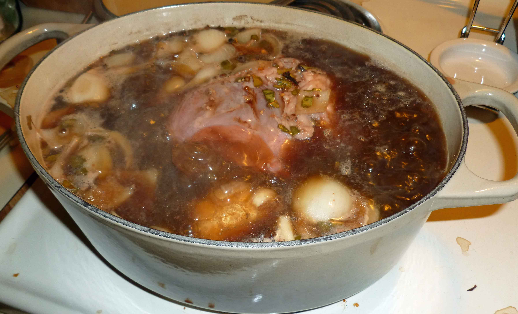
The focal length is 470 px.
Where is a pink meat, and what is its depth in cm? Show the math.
Location: (247, 115)
Edge pixels: (170, 131), (331, 106)
Span in the image = √((331 − 170)² + (131 − 106)²) = 163 px
Actual span ≈ 11.5 cm
Depth = focal length × actual span ÷ span in the image = 470 × 11.5 ÷ 163 = 33.2 cm
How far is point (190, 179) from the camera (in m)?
0.299
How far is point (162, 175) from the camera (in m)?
0.302
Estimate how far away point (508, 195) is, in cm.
24.7
